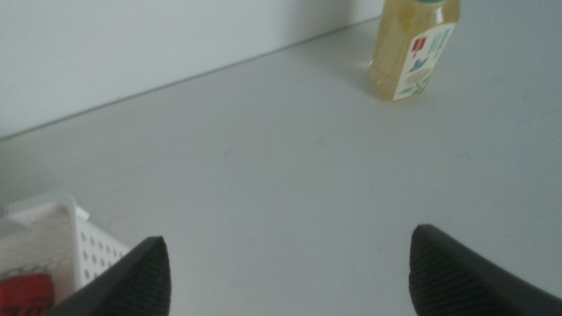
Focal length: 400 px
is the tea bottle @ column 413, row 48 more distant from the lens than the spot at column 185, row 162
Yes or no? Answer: no
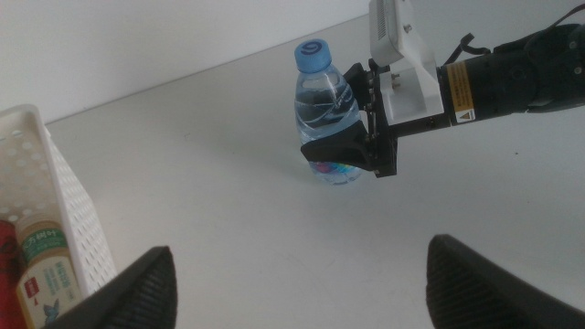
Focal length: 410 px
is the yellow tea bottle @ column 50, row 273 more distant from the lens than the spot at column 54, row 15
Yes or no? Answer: no
